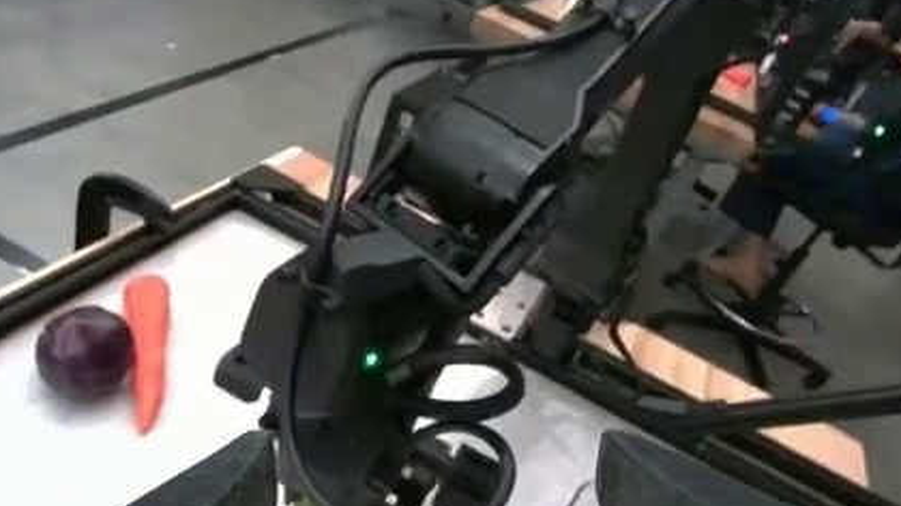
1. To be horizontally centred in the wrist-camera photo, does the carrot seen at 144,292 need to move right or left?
right
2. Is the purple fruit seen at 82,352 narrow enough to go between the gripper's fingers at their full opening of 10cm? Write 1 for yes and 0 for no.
1
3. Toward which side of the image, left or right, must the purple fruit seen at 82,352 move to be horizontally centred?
right
